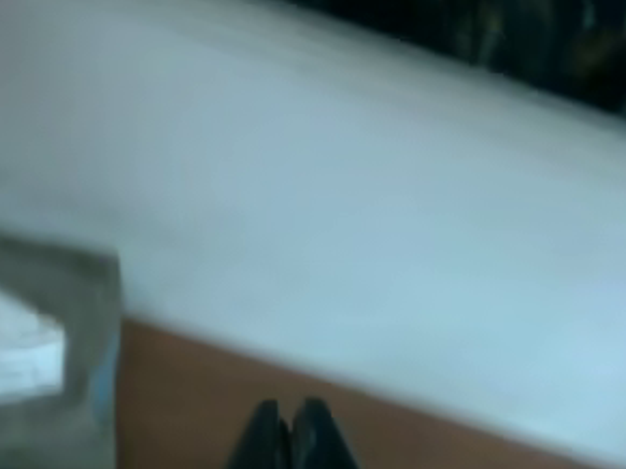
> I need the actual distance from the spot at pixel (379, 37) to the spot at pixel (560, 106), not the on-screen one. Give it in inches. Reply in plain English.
A straight line from the spot at pixel (379, 37) to the spot at pixel (560, 106) would be 7in long.
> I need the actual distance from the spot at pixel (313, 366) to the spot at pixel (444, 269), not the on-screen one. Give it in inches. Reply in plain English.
A straight line from the spot at pixel (313, 366) to the spot at pixel (444, 269) would be 8in long.
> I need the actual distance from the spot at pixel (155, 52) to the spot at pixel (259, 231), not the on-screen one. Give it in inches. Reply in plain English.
A straight line from the spot at pixel (155, 52) to the spot at pixel (259, 231) would be 8in long.
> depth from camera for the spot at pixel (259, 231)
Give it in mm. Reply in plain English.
The distance between the lens and the spot at pixel (259, 231) is 741mm.
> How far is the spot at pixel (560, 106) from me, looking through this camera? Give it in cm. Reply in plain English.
Measured from the camera, the spot at pixel (560, 106) is 64cm away.
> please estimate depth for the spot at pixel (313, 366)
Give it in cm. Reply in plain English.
The spot at pixel (313, 366) is at a depth of 84cm.
